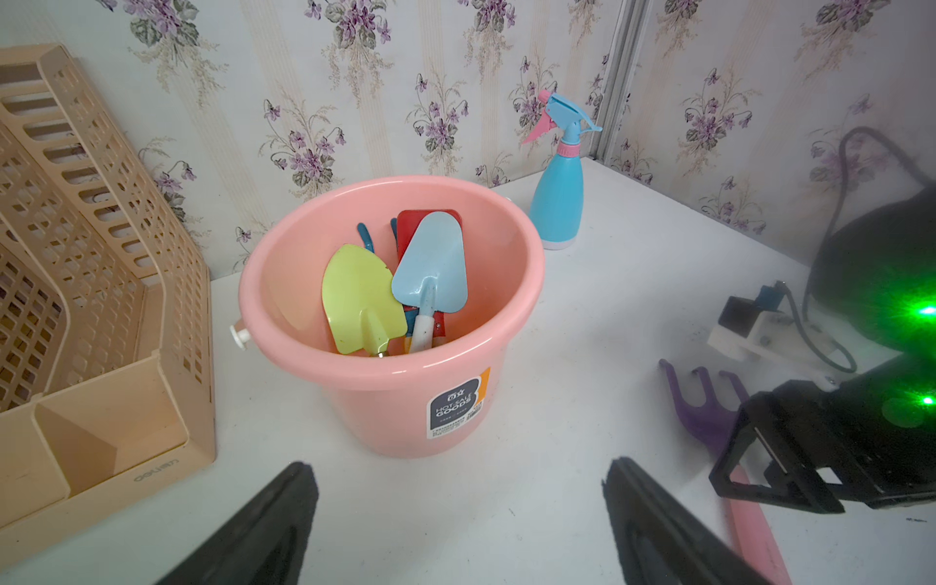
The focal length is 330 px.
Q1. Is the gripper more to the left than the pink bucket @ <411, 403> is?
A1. No.

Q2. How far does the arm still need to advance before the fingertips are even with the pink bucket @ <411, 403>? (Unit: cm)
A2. About 10.1cm, forward only.

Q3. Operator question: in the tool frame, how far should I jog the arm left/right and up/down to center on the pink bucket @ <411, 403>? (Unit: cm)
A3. Shift 3.4cm left and 7.5cm down.

